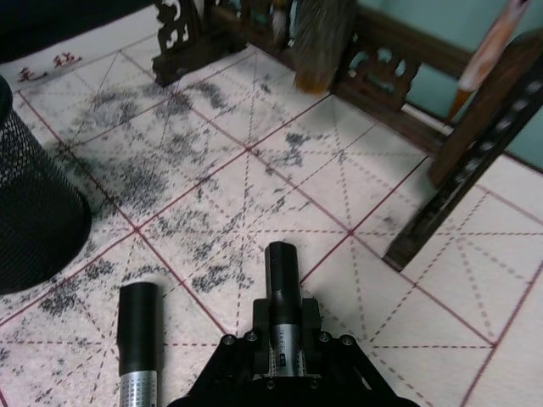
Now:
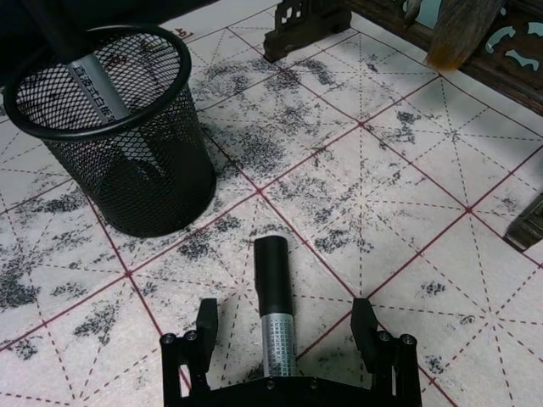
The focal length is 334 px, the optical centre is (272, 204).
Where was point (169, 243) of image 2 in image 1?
[30, 299]
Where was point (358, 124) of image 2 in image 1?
[245, 149]
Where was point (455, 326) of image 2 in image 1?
hidden
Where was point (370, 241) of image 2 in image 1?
[250, 275]
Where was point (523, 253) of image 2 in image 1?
[400, 273]
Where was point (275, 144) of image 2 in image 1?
[158, 176]
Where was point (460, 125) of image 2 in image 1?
[347, 144]
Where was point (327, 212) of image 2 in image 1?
[207, 247]
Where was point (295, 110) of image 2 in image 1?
[183, 138]
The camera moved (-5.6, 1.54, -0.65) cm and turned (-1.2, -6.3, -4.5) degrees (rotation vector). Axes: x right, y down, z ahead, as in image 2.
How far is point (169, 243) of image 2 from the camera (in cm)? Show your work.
In image 1: (30, 299)
Lens distortion: small
Corrected for the turn = (30, 299) rotated by (1.2, 6.3, 4.5) degrees = (77, 269)
Disparity in x = 77 - 169 = -92 px
Pixels from centre = 77 - 272 = -195 px
Depth = (focal length · move right - pixels from centre · move ahead) / disparity = (334 · (-5.6) - (-195) · (-0.65)) / (-92) = (-1870.4 - 126.75) / (-92) = -1997.15 / (-92) = 21.7 cm
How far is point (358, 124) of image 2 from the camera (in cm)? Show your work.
In image 1: (245, 149)
Lens distortion: small
Corrected for the turn = (245, 149) rotated by (1.2, 6.3, 4.5) degrees = (286, 141)
Disparity in x = 286 - 358 = -72 px
Pixels from centre = 286 - 272 = 14 px
Depth = (focal length · move right - pixels from centre · move ahead) / disparity = (334 · (-5.6) - 14 · (-0.65)) / (-72) = (-1870.4 - (-9.1)) / (-72) = -1861.3 / (-72) = 25.9 cm
